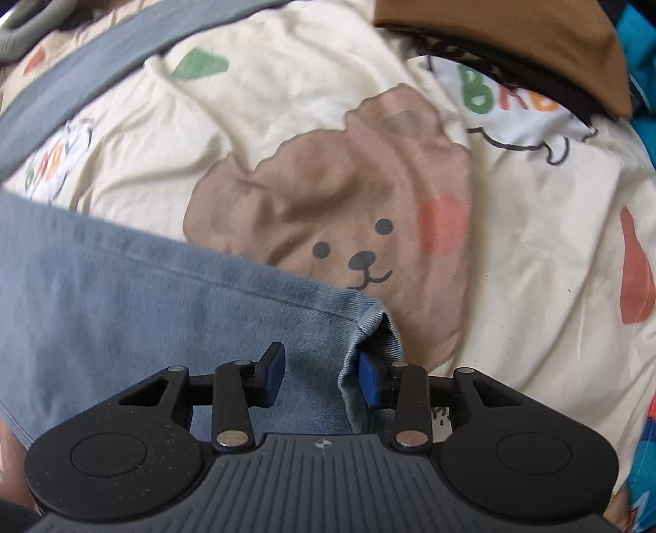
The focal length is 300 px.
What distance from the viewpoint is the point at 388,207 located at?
6.97 inches

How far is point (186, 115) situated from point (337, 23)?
0.156 m

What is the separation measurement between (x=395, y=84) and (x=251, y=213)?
13.2cm

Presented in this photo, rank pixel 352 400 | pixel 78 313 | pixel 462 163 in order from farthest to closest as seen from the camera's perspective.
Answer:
pixel 78 313
pixel 462 163
pixel 352 400

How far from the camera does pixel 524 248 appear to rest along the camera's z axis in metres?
0.158

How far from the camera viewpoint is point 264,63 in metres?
0.209

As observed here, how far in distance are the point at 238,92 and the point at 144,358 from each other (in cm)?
21.1

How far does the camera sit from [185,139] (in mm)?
196

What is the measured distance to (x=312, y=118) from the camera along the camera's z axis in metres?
0.190

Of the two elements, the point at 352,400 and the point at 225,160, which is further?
the point at 225,160

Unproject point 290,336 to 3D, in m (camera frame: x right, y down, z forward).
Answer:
(-0.017, 0.034, 0.168)

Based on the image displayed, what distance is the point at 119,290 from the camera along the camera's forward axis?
18.6cm

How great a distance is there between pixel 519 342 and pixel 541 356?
1.9cm

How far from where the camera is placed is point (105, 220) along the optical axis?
20.5 cm

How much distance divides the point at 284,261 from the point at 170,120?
6.33 inches

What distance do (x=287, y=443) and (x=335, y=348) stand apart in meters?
0.106

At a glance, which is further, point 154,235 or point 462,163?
point 154,235

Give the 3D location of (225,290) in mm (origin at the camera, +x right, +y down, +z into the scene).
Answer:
(-58, 8, 177)

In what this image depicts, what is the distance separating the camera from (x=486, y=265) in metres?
0.161

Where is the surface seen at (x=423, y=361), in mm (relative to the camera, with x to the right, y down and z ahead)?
(56, 47, 156)

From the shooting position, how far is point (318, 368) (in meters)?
0.158

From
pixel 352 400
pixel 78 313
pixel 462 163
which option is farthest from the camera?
pixel 78 313

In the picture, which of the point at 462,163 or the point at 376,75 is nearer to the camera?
the point at 462,163
